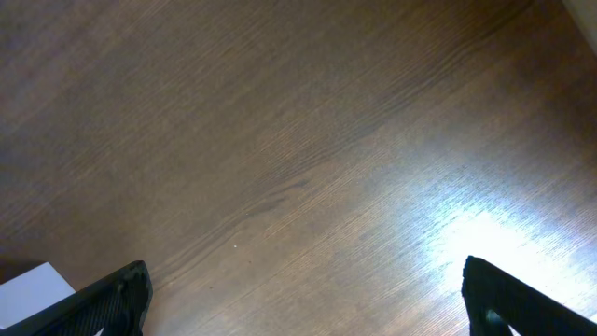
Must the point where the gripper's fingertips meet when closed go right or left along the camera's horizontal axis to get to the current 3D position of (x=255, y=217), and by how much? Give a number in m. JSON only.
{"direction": "left", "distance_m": 0.052}

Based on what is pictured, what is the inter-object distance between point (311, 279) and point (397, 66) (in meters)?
0.291

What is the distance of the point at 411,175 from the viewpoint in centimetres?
38.2

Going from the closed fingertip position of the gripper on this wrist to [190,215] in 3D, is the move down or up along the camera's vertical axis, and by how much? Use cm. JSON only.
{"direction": "down", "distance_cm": 2.7}

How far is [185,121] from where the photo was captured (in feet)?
1.230

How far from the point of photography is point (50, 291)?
383 mm

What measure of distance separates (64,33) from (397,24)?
0.404 metres

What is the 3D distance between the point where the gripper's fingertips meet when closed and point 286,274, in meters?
0.320

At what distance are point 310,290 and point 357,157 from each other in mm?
186

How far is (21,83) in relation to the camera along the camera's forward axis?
1.214 ft

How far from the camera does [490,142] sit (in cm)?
37.8

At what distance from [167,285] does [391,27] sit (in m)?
0.433

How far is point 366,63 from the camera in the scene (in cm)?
36.8

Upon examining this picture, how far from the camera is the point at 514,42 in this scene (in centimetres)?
36.5

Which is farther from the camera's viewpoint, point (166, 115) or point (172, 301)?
point (172, 301)

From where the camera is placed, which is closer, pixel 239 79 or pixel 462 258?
pixel 239 79

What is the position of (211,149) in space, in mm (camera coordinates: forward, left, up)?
(378, 106, 21)

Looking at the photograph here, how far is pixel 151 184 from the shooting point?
383mm

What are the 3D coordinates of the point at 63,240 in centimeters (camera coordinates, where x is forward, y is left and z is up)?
(39.1, 30.2, -9.6)

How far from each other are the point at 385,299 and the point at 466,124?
0.814 ft

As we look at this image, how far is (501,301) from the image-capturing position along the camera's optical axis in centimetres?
7.1

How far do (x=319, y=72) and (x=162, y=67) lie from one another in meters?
0.192

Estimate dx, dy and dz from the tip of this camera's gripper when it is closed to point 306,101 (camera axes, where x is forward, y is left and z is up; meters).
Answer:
(0.278, -0.013, 0.116)

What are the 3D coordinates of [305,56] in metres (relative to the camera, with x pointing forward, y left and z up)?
(0.367, -0.012, 0.134)

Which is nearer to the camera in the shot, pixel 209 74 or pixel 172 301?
pixel 209 74
